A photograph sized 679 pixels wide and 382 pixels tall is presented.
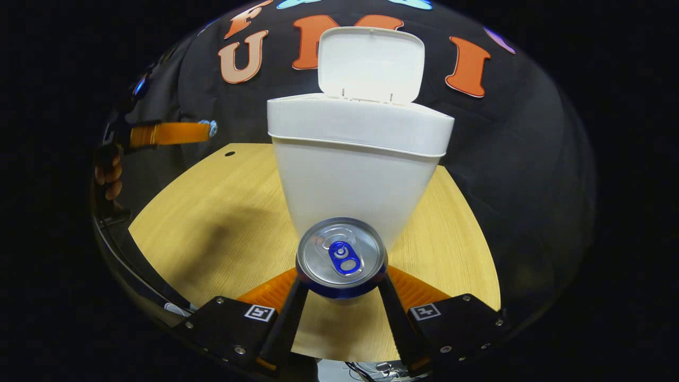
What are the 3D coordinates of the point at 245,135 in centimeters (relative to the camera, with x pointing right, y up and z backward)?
(-48.0, 35.2, -71.1)

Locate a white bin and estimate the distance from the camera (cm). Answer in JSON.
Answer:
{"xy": [355, 175], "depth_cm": 17.5}

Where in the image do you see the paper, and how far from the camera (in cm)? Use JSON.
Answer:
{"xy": [211, 127], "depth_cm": 16.5}

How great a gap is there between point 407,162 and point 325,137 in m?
0.082

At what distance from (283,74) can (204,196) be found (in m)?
0.545

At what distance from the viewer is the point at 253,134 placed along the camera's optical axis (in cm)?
70.3

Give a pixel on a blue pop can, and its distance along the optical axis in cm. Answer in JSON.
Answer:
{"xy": [341, 257], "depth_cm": 10.3}

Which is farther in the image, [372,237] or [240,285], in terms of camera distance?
[240,285]

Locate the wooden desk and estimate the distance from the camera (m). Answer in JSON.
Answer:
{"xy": [223, 212], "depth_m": 0.374}

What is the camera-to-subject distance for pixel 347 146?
0.153m

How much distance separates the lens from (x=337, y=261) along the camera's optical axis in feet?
0.332

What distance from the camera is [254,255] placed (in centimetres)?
28.8

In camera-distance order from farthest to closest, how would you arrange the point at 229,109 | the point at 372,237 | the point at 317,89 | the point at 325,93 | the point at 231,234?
the point at 229,109, the point at 317,89, the point at 231,234, the point at 325,93, the point at 372,237

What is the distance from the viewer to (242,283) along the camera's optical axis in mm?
234

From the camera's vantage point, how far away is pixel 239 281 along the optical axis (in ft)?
0.774

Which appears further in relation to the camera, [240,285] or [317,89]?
[317,89]

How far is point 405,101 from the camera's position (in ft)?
0.823

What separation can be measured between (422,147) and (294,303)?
0.175 metres

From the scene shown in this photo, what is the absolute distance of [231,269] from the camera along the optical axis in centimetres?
25.2

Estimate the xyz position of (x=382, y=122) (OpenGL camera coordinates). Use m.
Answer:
(0.035, 0.071, -0.129)

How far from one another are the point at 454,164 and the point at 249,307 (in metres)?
0.796
